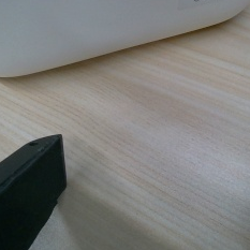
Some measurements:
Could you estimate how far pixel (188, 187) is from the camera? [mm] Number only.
120

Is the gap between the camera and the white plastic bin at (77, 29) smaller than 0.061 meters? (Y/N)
N

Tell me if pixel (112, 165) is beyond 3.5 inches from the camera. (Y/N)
Y

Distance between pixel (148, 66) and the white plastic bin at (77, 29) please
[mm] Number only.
51

